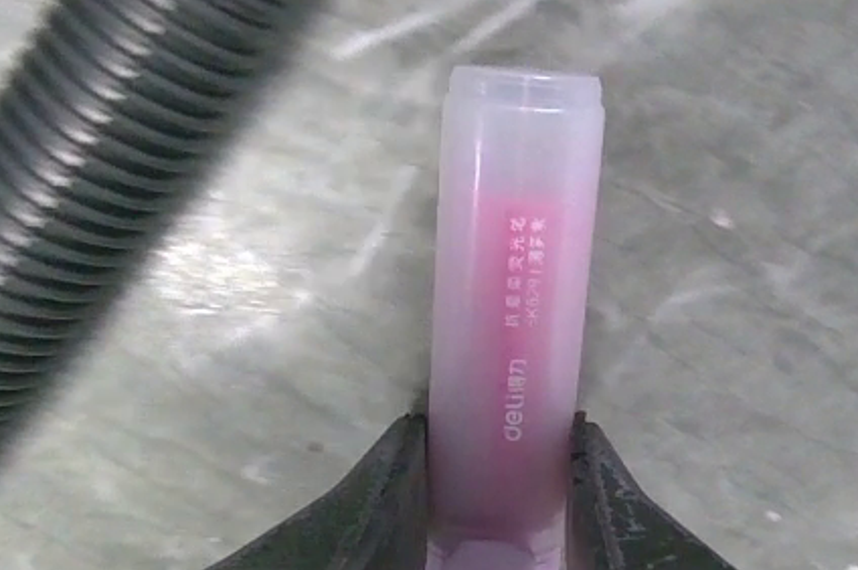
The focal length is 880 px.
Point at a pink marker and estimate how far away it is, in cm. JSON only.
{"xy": [521, 120], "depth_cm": 12.1}
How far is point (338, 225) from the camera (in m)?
0.138
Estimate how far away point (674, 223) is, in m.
0.144
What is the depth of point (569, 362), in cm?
13.5
